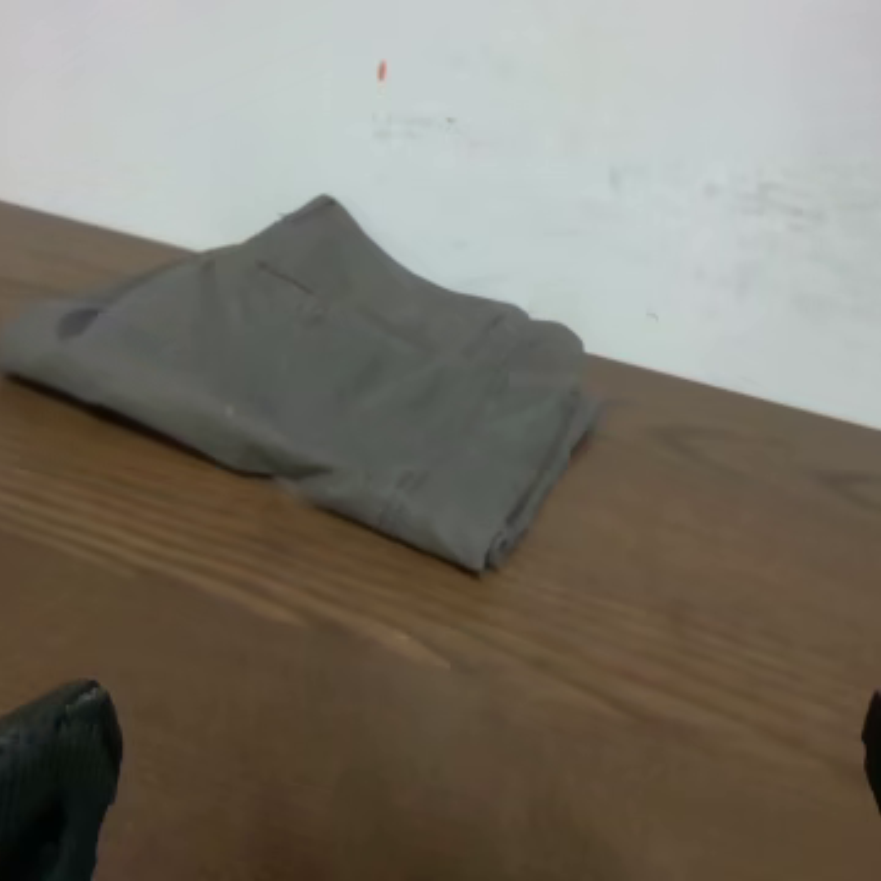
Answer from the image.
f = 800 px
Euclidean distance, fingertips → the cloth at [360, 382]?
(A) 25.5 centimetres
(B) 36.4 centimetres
B

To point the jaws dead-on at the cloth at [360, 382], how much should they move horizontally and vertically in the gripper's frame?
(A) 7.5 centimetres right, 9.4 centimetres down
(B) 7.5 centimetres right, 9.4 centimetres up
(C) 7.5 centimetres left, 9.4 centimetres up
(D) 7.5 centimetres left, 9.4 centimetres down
D

